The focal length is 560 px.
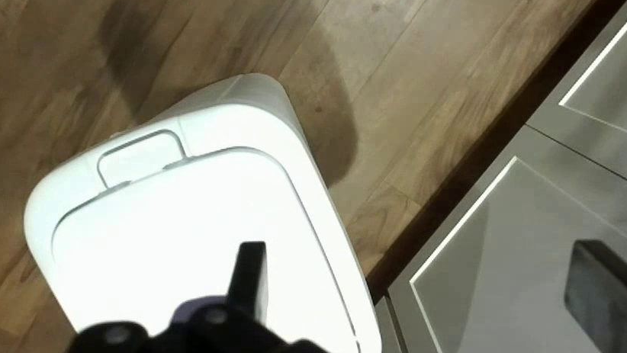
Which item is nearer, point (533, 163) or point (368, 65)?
point (533, 163)

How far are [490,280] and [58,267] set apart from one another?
60.2 centimetres

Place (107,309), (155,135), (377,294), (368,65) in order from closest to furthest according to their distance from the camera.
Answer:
(155,135) < (107,309) < (368,65) < (377,294)

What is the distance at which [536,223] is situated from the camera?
2.717 feet

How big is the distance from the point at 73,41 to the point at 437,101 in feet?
2.35

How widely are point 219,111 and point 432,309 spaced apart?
569mm

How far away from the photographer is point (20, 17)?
106.4 centimetres

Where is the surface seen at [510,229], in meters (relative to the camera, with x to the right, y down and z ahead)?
(0.312, 0.084, 0.881)

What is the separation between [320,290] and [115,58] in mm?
712

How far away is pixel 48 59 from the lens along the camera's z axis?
1086 mm

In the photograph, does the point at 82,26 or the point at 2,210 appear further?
the point at 2,210

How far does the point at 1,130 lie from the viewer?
1.12 metres

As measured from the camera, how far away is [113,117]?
3.678 ft

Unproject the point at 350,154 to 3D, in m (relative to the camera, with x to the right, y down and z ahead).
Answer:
(0.078, -0.045, 1.172)

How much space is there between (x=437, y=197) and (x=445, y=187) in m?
0.03

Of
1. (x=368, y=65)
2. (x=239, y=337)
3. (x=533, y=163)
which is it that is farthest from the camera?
(x=368, y=65)

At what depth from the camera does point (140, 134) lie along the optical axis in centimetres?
55.9

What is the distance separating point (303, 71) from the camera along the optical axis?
1.12 metres

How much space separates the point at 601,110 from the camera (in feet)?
2.81

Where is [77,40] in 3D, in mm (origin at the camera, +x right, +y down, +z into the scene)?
(-445, -255, 1078)

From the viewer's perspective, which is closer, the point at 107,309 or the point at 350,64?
the point at 107,309

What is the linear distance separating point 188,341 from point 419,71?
1072mm

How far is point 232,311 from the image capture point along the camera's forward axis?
11.5 cm
